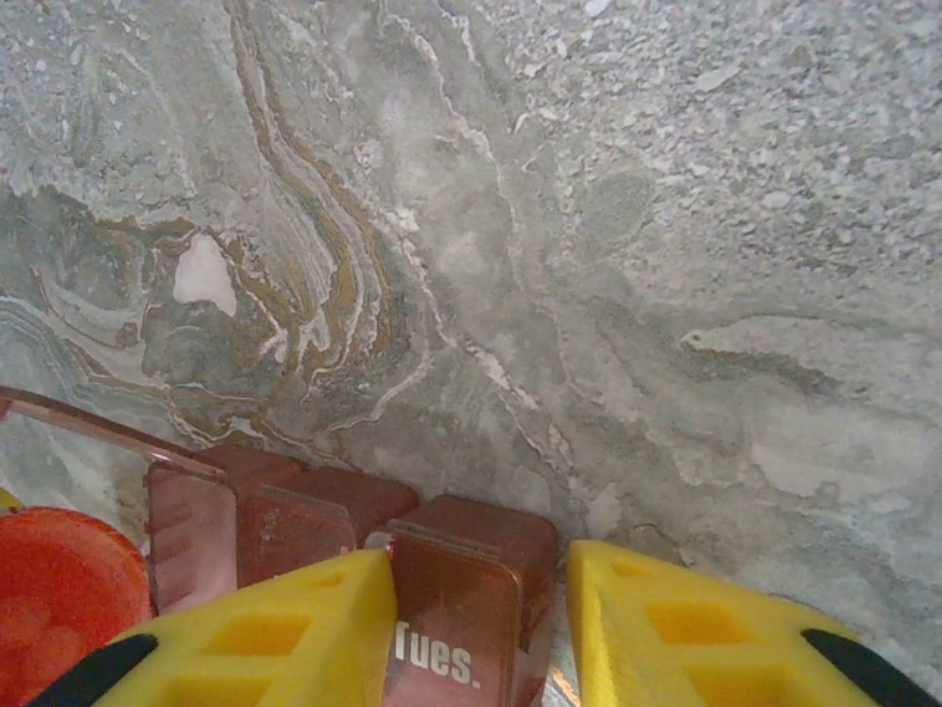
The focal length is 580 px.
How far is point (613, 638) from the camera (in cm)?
6.5
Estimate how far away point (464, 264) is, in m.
0.107
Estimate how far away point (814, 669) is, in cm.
5.6
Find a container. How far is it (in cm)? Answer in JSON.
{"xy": [473, 560], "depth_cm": 8.9}
